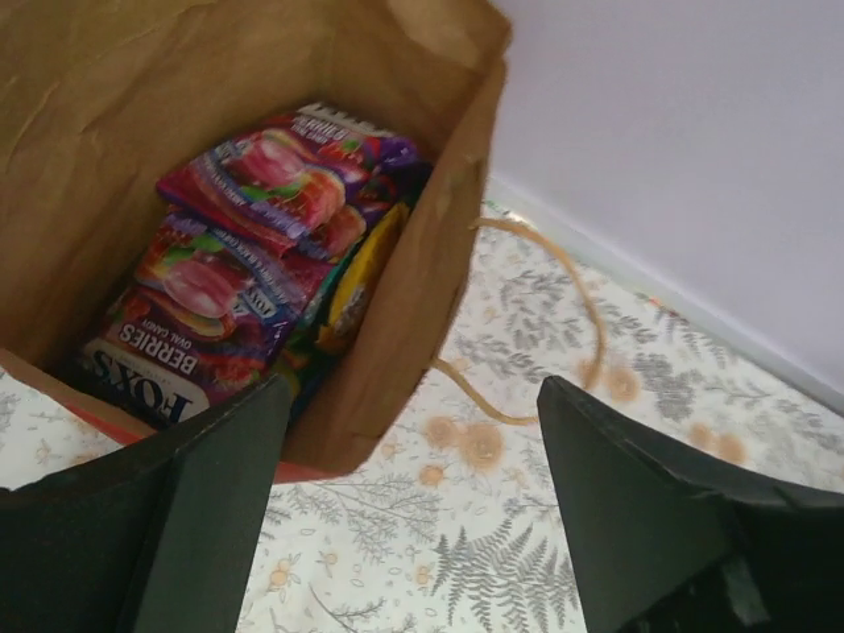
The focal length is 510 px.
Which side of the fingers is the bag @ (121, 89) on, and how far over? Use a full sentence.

The arm's lateral step to align the jaws with the bag @ (121, 89) is 0.165 m to the left.

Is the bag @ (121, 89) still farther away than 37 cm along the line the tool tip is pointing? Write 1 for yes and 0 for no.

0

